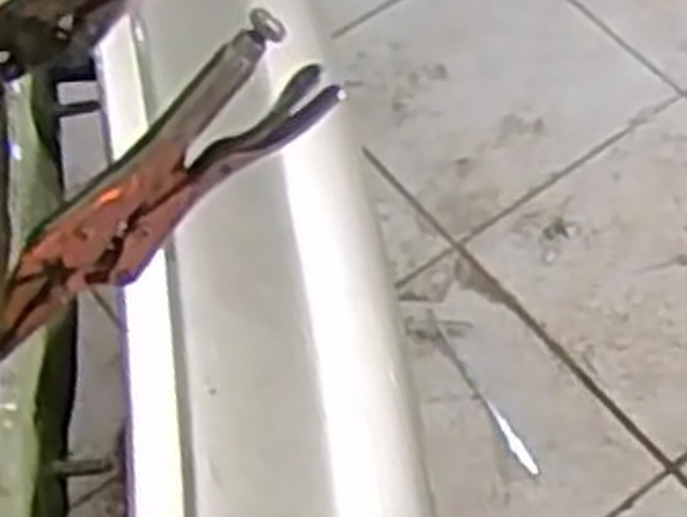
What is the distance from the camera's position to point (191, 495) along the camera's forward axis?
475 millimetres

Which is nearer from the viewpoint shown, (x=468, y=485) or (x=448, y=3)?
(x=468, y=485)

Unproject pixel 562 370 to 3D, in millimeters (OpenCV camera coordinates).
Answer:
(208, 106, 1256)

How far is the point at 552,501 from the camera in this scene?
1.18 meters

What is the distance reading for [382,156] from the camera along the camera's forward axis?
1.43 metres

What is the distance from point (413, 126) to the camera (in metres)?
1.46

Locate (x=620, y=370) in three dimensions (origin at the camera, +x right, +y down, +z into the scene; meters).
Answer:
(0.261, 0.106, 1.249)

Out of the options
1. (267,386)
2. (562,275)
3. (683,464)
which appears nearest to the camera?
(267,386)

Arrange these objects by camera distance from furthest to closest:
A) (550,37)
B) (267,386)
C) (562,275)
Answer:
(550,37) → (562,275) → (267,386)

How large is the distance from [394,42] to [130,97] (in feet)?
3.29

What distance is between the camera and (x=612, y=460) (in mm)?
1192

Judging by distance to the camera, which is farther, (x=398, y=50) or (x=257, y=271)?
(x=398, y=50)

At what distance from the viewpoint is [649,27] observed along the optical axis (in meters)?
1.51

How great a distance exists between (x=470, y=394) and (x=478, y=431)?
39 mm

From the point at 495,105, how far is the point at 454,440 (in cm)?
41.1

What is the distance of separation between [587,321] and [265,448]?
825 mm

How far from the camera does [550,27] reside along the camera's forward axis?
1.52 meters

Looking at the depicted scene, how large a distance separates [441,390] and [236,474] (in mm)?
789

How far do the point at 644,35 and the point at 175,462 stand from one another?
1.16 metres

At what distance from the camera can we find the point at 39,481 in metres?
0.50

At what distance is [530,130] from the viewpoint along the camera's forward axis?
1439 millimetres

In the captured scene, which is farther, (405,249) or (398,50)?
(398,50)

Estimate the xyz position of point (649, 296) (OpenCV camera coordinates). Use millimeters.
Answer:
(299, 37, 1290)
